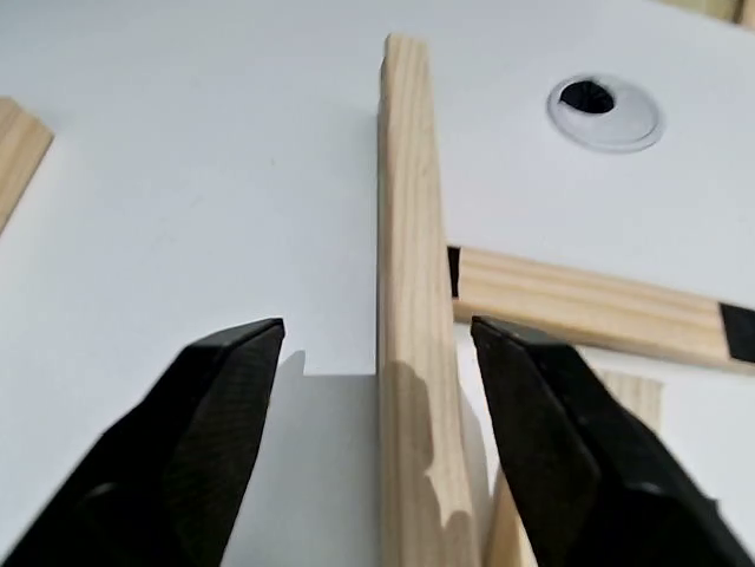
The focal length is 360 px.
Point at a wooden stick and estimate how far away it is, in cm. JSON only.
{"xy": [585, 307], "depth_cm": 12.8}
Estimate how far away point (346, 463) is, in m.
0.117
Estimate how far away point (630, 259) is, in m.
0.148
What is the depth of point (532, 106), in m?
0.184
